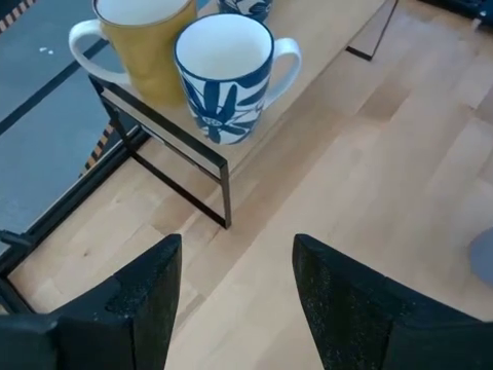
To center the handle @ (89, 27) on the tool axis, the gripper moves 5 inches to the left and 4 inches up.
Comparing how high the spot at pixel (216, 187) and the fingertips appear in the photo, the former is higher.
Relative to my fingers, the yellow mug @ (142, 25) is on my left.
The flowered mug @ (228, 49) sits 9 inches from the gripper's fingertips.
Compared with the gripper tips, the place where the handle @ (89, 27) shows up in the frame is higher.
